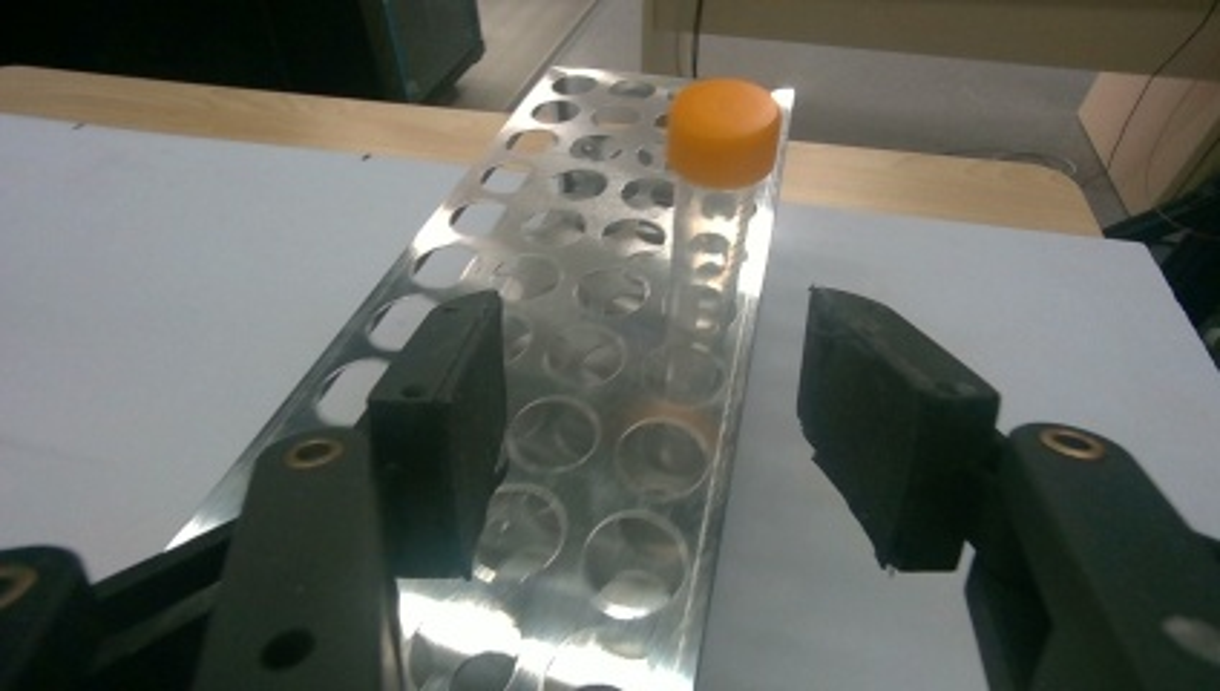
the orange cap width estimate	2.0 centimetres
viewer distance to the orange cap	11.5 centimetres
